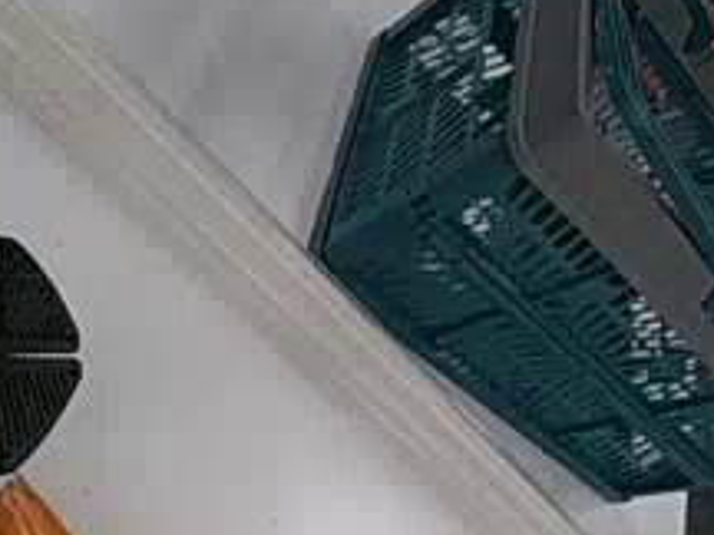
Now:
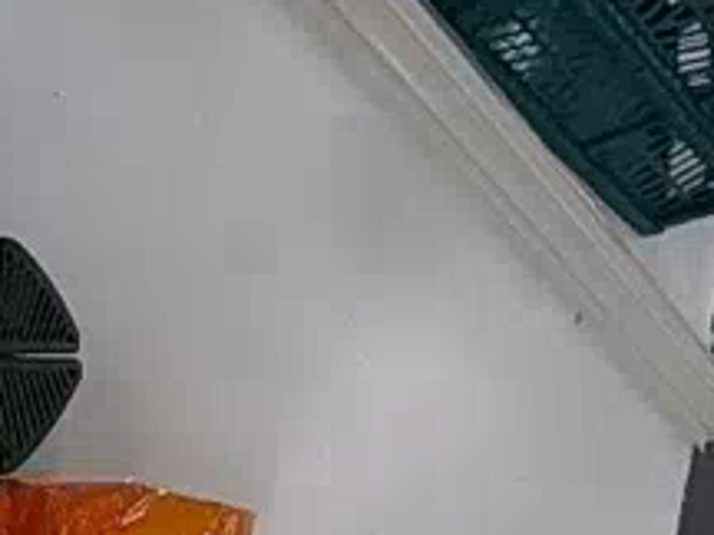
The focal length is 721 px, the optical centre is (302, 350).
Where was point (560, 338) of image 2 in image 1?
out of view
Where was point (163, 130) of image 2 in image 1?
[166, 504]
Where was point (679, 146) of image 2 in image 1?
[640, 439]
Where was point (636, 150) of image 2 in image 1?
[602, 440]
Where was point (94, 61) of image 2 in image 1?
[104, 448]
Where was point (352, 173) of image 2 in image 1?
[340, 506]
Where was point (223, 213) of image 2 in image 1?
out of view
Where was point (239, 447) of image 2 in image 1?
out of view
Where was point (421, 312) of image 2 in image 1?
out of view
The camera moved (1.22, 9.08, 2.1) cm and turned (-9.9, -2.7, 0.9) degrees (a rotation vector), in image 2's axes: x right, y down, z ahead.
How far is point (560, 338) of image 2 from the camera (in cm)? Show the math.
In image 1: out of view, so can't triangulate
Depth by eye ≈ 39.0 cm
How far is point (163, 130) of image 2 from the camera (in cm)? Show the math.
In image 1: (166, 504)
Lens distortion: small
Without the rotation = (166, 504) rotated by (9.9, 2.7, -0.9) degrees = (205, 378)
Disparity in y = 378 - 130 = 248 px
Pixels from centre = 378 - 350 = 28 px
Depth = (focal length × move down - pixels from centre × move ahead) / disparity = (721 × 9.08 - 28 × 2.1) / 248 = (6546.68 - 58.8) / 248 = 6487.88 / 248 = 26.2 cm
